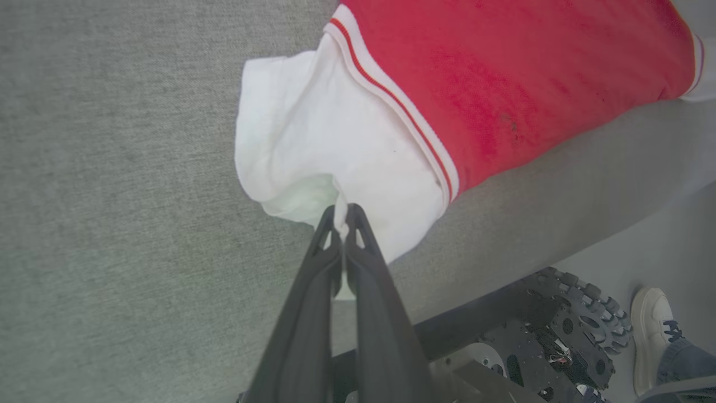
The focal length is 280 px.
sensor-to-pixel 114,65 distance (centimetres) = 11.6
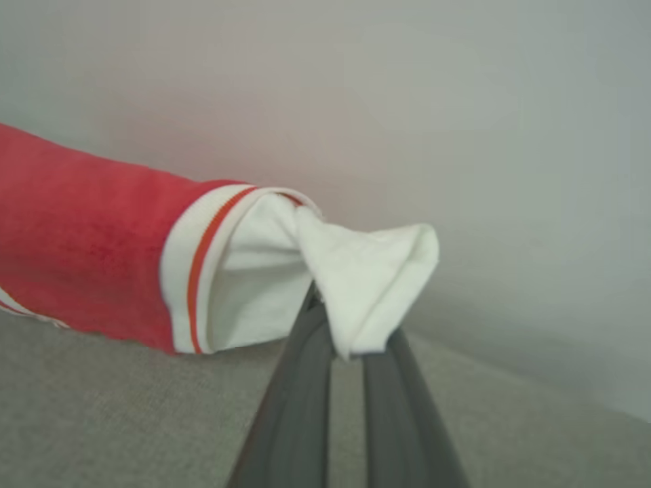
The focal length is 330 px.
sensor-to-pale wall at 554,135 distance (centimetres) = 22.1
